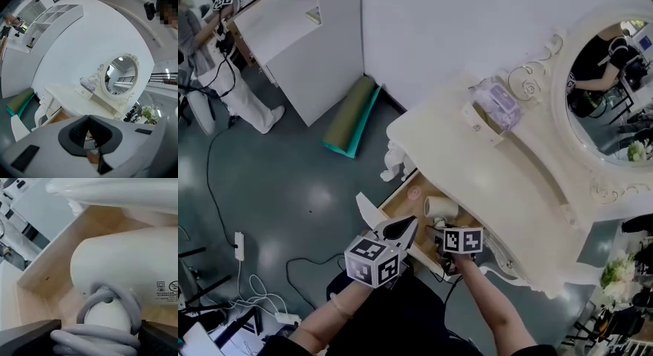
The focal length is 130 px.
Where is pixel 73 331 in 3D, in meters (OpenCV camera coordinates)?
(-0.012, 0.047, 0.088)

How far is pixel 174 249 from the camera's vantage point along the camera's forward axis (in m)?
0.089

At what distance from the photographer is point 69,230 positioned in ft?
0.719

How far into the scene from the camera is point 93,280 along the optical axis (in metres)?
0.113

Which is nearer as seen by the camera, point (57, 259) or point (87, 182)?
point (87, 182)

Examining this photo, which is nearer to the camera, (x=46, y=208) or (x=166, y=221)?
(x=166, y=221)

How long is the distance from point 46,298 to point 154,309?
202 millimetres

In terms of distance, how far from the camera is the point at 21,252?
1.325 m

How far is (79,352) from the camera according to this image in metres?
0.078

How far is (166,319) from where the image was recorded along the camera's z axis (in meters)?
0.133

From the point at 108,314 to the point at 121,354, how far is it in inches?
1.23

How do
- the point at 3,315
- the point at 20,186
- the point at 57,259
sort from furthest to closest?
the point at 20,186, the point at 57,259, the point at 3,315

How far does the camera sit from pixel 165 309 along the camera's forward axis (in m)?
0.139

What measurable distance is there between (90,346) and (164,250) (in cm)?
8.8

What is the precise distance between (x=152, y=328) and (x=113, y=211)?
222 mm

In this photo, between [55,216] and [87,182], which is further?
[55,216]

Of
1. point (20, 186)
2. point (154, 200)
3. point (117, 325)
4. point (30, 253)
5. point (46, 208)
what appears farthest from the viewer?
point (20, 186)

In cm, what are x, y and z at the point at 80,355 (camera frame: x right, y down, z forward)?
(-0.7, 6.0, 7.9)

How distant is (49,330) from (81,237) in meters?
0.180

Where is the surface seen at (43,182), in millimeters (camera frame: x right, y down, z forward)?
(-349, -617, 813)

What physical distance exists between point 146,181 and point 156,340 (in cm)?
10.6

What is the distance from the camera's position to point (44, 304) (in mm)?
240

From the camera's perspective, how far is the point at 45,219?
0.977m
